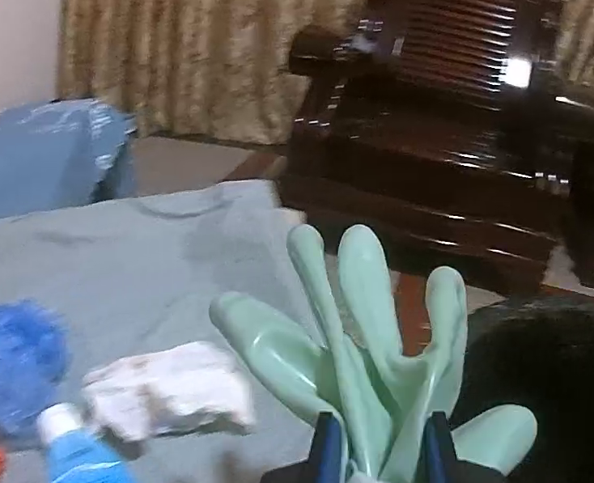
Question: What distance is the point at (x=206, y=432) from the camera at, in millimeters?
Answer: 285

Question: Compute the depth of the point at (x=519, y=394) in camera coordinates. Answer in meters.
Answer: 0.386

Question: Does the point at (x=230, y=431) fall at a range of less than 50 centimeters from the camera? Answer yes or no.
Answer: Yes

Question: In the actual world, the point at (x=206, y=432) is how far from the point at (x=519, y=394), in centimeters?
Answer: 27.0

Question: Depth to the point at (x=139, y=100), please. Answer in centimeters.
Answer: 228.3

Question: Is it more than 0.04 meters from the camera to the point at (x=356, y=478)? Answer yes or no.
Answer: Yes

